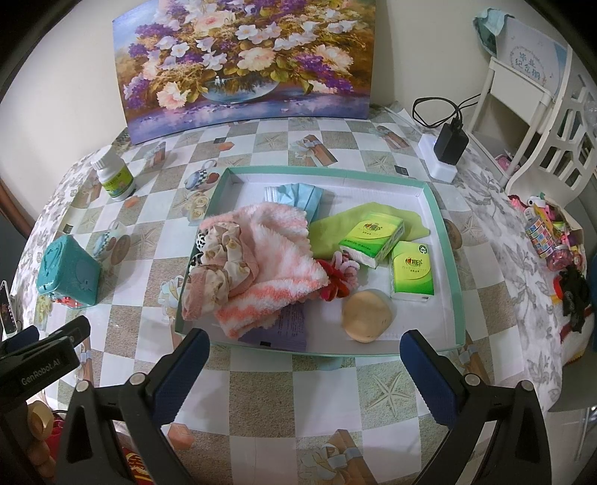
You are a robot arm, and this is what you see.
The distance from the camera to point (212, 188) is 32 cm.
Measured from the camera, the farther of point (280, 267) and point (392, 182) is point (392, 182).
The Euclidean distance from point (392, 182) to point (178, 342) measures 34 cm.
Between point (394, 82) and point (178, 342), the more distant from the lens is point (394, 82).
